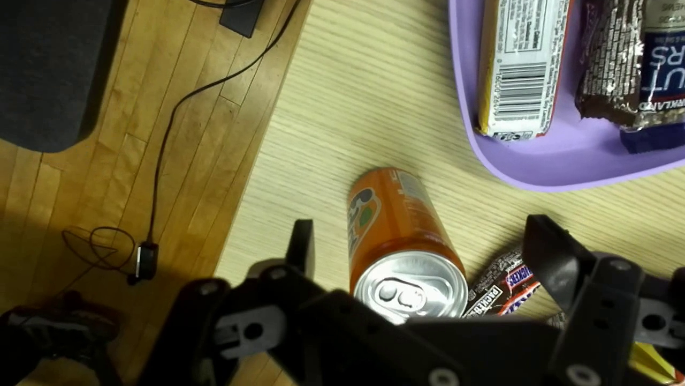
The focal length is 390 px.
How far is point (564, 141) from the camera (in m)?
0.259
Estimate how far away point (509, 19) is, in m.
0.204
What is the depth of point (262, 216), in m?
0.282
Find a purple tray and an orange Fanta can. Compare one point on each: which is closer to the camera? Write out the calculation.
Purple tray: pixel (556, 172), depth ≈ 25.2 cm
Orange Fanta can: pixel (396, 214), depth ≈ 20.2 cm
Compare the depths: 20.2 < 25.2
Answer: orange Fanta can
